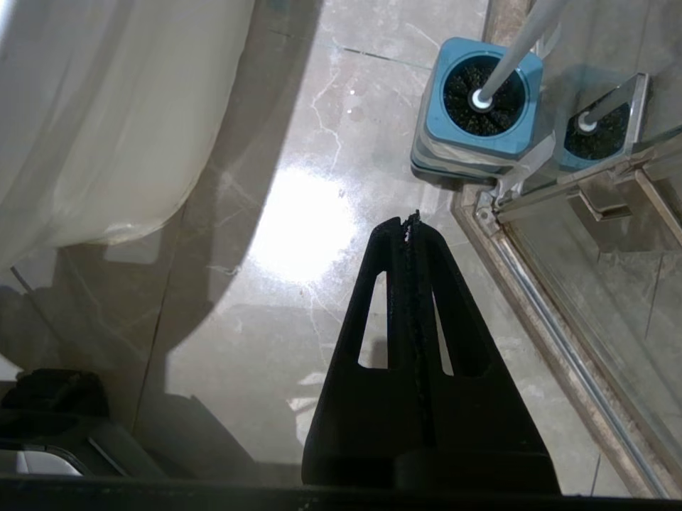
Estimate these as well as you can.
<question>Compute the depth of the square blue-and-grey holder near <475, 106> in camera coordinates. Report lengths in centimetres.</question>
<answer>43.5</answer>
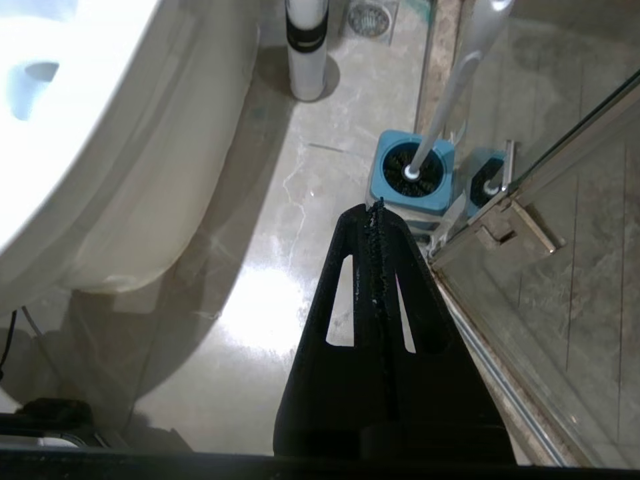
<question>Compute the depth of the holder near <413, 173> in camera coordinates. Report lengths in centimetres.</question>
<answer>54.7</answer>
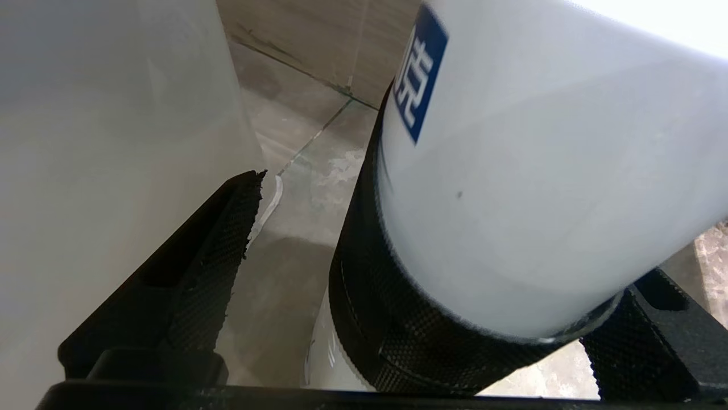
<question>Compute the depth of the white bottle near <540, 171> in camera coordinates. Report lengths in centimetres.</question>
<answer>4.9</answer>
